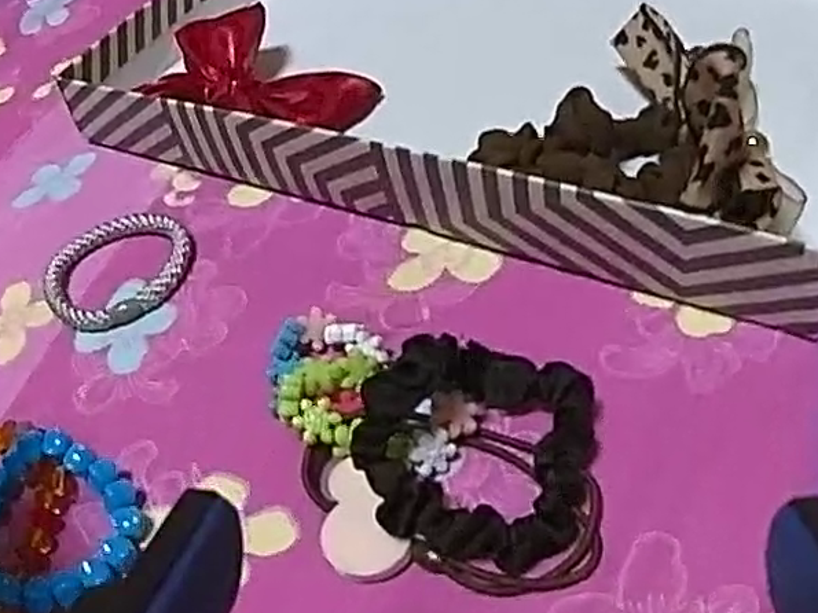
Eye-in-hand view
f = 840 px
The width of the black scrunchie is 6 cm.
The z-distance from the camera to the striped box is 23 cm.
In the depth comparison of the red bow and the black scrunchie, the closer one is the black scrunchie.
